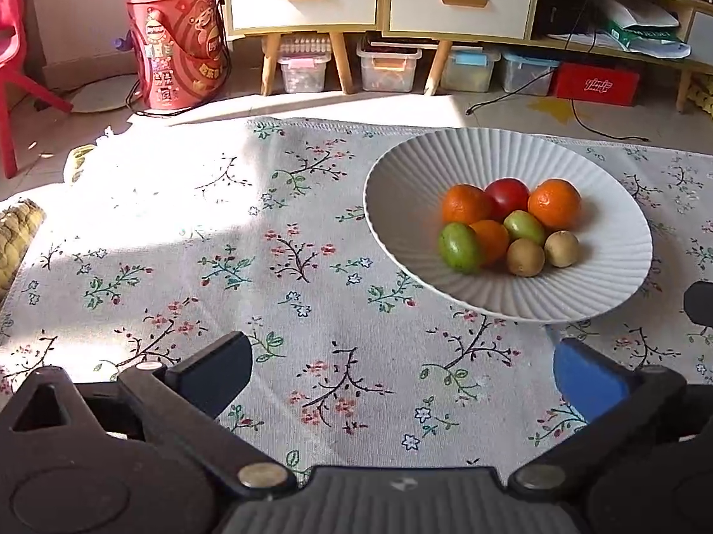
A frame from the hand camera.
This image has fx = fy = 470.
Estimate the green fruit seen at 457,241's real width, not how big it looks in the image.
=> 26 millimeters
Give the depth of the floral cloth seen at 190,235 relative to the camera.
=> 333 millimeters
How far into the scene is the white ribbed plate seen at 409,181, counting from the camera?
=> 359 millimeters
